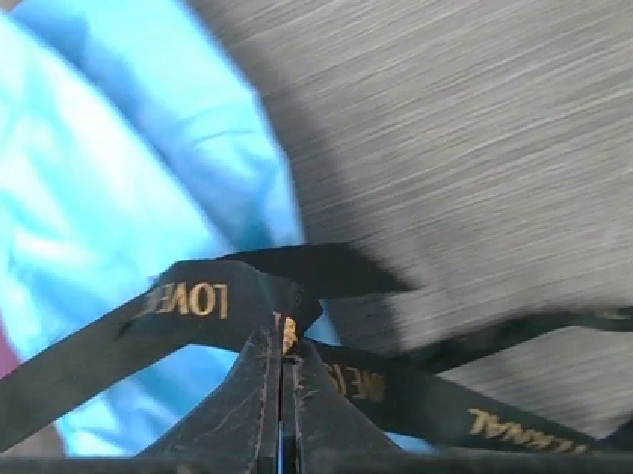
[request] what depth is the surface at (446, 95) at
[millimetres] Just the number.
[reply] 312
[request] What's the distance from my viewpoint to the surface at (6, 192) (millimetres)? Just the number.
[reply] 272
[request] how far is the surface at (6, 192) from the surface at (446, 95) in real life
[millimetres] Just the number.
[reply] 201
